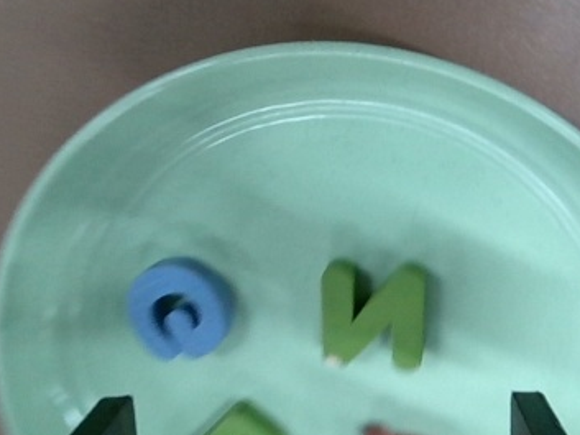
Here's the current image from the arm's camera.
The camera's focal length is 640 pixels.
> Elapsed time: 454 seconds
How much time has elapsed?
454 seconds
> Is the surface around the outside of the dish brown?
Yes, the surface around it is brown.
> Determine whether the spot at pixel <526, 63> is positioned farther from the camera than the spot at pixel <212, 296>. (Y/N)
N.
> Note to self: check how much farther the spot at pixel <303, 391> is from the camera than the plate at pixel <329, 138>. Report lengths in millimeters.
29 mm.
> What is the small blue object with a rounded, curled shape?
It looks like a toy letter G.
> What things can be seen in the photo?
A pale green plate, a blue letter, a green letter, part of a green object, part of a reddish object, and dark gripper tips.
> Any idea how far the spot at pixel <13, 261> is from the plate at pixel <329, 138>? Report lengths in millimeters.
93 mm.
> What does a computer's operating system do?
It manages the computer's hardware and lets other programs run.
> Camera distance of the spot at pixel <13, 261>? Report lengths in millimeters.
184 mm.
